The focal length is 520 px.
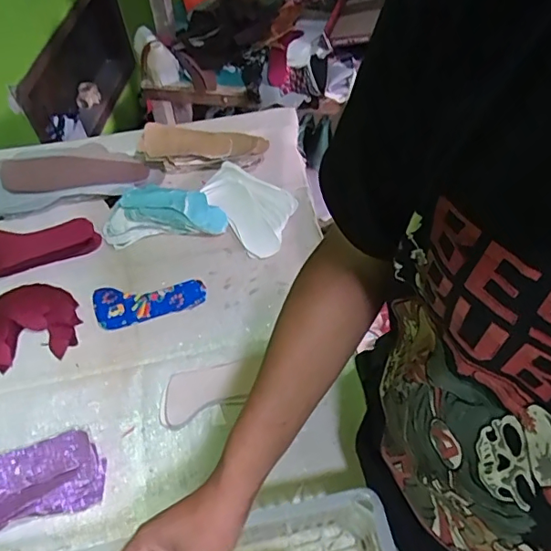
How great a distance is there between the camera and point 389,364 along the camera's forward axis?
0.467 meters

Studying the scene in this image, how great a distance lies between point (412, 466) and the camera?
41.5 cm

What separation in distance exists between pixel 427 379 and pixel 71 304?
632mm

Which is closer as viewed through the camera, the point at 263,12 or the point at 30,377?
the point at 30,377

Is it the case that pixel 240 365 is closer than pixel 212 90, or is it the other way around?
pixel 240 365

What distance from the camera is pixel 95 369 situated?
776 mm

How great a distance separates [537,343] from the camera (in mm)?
257

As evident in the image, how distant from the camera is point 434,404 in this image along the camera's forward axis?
365 millimetres

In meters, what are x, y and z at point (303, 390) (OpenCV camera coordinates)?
(0.026, 0.110, 0.491)

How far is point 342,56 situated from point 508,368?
41.98 inches

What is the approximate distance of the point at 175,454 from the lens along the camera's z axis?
0.699 metres

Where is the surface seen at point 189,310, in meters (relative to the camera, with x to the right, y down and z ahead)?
(-0.137, 0.056, 0.823)

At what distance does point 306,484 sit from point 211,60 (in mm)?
993

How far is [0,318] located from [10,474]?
0.259 meters

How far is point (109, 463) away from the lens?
0.707 meters

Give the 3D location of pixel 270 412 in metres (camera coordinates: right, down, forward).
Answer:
(-0.005, 0.129, 0.484)

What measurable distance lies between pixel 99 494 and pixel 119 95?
1.499m

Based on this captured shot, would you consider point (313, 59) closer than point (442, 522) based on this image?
No

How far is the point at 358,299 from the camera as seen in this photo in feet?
1.584

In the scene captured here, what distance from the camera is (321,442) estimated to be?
692 mm

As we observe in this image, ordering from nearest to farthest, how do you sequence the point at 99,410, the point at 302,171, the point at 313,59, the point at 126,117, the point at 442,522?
the point at 442,522
the point at 99,410
the point at 302,171
the point at 313,59
the point at 126,117

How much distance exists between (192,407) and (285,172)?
459 mm

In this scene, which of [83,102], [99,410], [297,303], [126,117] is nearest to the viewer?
[297,303]
